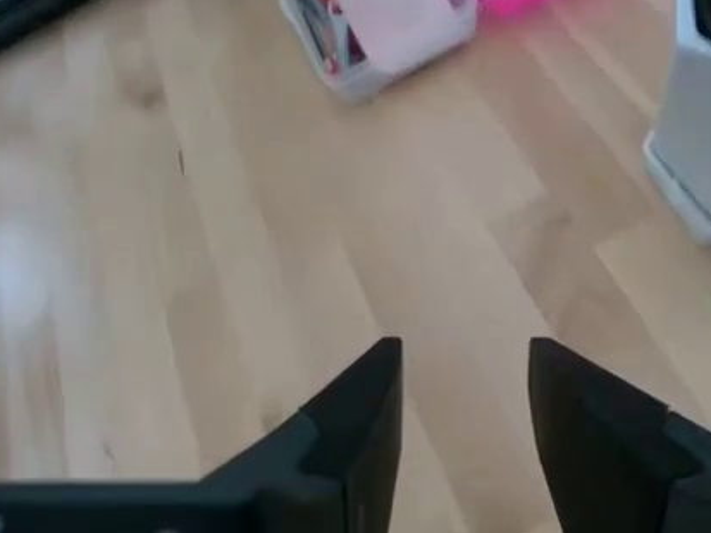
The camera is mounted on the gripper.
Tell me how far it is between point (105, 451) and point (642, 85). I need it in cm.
45.5 cm.
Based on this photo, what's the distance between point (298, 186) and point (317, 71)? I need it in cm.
11.5 cm.
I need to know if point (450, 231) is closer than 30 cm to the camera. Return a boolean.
False
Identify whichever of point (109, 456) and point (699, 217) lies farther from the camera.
Point (109, 456).
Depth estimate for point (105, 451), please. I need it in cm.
40.8 cm.
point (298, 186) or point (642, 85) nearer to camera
Point (642, 85).
